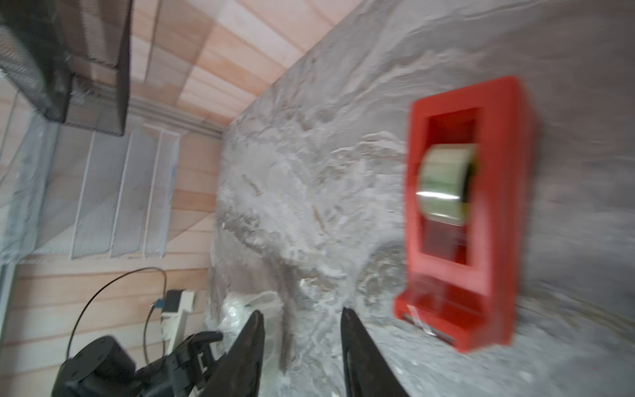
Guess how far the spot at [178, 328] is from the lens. The depth at the spot at [178, 328] is 356 mm.
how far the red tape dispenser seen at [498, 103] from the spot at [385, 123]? As the crow flies, the red tape dispenser seen at [498, 103] to the spot at [385, 123] is 144 mm.
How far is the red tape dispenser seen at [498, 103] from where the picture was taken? The range from the camera to the red tape dispenser seen at [498, 103] is 125 mm.
